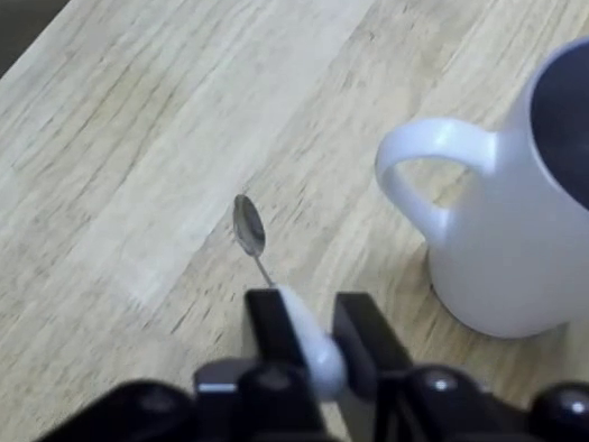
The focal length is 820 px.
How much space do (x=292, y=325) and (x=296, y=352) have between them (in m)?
0.013

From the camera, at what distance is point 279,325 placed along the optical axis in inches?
5.95

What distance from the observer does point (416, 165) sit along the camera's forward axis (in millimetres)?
430

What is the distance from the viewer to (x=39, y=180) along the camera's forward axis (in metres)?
0.393

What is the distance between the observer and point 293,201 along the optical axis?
0.411m

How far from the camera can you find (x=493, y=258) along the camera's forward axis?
1.100 ft

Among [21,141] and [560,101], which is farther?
[21,141]

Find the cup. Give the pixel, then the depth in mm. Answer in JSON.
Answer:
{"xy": [554, 230], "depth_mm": 295}

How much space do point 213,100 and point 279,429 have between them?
0.329 meters

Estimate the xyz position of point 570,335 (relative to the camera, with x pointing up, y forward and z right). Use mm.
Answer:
(-54, 405, 126)

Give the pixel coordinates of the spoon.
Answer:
(250,229)

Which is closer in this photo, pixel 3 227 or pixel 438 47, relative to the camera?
pixel 3 227

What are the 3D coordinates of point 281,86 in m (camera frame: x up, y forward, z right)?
(0.070, 0.438, -0.008)

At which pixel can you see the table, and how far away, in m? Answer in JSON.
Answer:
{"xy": [117, 214], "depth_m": 0.392}

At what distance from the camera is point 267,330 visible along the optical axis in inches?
5.88

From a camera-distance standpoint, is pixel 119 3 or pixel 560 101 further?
pixel 119 3

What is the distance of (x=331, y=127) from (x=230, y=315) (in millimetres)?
116

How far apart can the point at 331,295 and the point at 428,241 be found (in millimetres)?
52

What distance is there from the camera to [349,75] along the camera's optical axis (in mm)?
447

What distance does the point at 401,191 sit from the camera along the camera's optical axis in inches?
13.73
